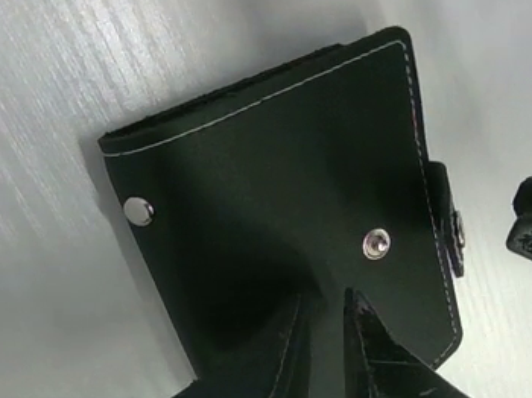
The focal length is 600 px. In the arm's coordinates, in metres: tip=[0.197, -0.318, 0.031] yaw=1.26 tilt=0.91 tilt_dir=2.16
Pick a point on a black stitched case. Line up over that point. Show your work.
Black stitched case: at (268, 176)
Going straight down, the gripper lands at: (313, 302)
Gap right in the image ~ -0.015 m
Gap up in the image ~ 0.034 m
Image right, in the arm's axes = (cos(yaw), sin(yaw)) = (cos(1.26), sin(1.26)) = (0.306, 0.952)
Image up, in the arm's axes = (-sin(yaw), cos(yaw)) = (-0.952, 0.306)
Move = gap right * image right + gap up * image up = -0.015 * (0.306, 0.952) + 0.034 * (-0.952, 0.306) = (-0.037, -0.004) m
Target = tip + move = (0.197, -0.318) + (-0.037, -0.004) = (0.160, -0.322) m
Distance to move = sqrt((-0.037)**2 + (-0.004)**2) = 0.037 m
Already lined up (within 0.02 m)? 0.037 >= 0.02, so no
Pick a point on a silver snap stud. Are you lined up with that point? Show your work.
Silver snap stud: at (376, 240)
Going straight down, the gripper lands at: (313, 302)
Gap right in the image ~ 0.020 m
Gap up in the image ~ 0.014 m
Image right, in the arm's axes = (cos(yaw), sin(yaw)) = (cos(1.26), sin(1.26)) = (0.306, 0.952)
Image up, in the arm's axes = (-sin(yaw), cos(yaw)) = (-0.952, 0.306)
Move = gap right * image right + gap up * image up = 0.020 * (0.306, 0.952) + 0.014 * (-0.952, 0.306) = (-0.007, 0.023) m
Target = tip + move = (0.197, -0.318) + (-0.007, 0.023) = (0.190, -0.295) m
Distance to move = sqrt((-0.007)**2 + 0.023**2) = 0.024 m
Lined up (within 0.02 m)? 0.024 >= 0.02, so no
